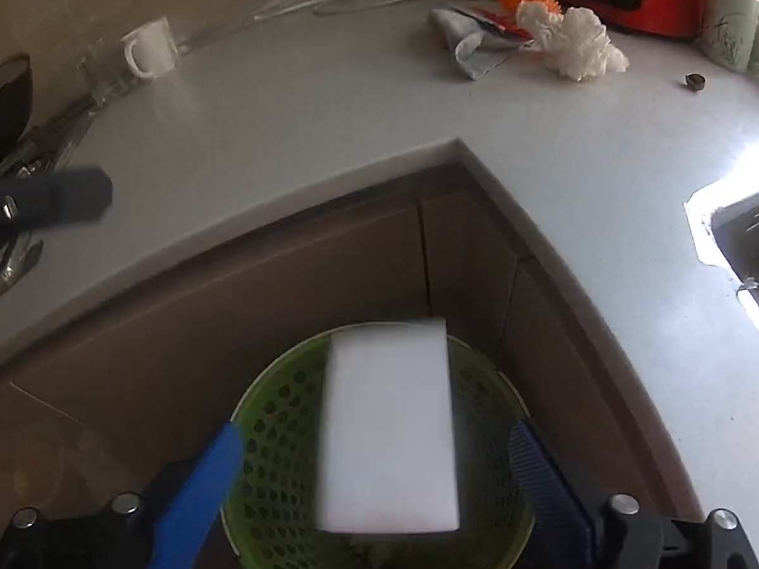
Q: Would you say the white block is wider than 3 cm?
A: Yep
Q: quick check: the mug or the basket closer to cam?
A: The basket
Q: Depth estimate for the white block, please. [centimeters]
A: 18.8 cm
